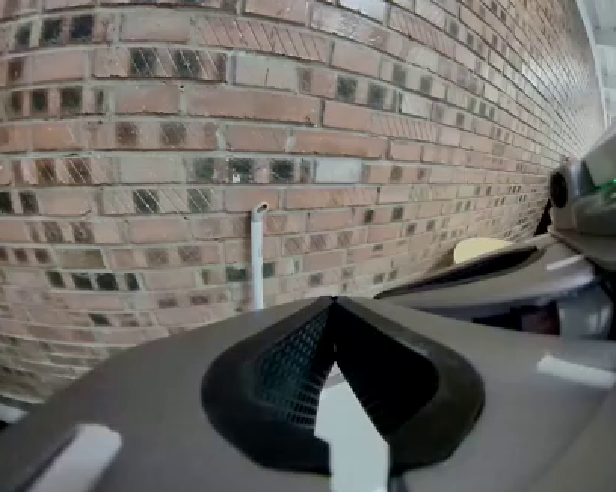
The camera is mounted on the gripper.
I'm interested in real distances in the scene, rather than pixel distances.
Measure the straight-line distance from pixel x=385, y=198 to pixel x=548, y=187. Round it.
187 centimeters
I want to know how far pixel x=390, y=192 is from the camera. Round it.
57 centimeters
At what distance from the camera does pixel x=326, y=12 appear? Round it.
28 centimeters
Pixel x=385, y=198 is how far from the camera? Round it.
57 centimeters
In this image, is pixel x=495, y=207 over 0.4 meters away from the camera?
yes
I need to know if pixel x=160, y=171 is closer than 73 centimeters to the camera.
yes
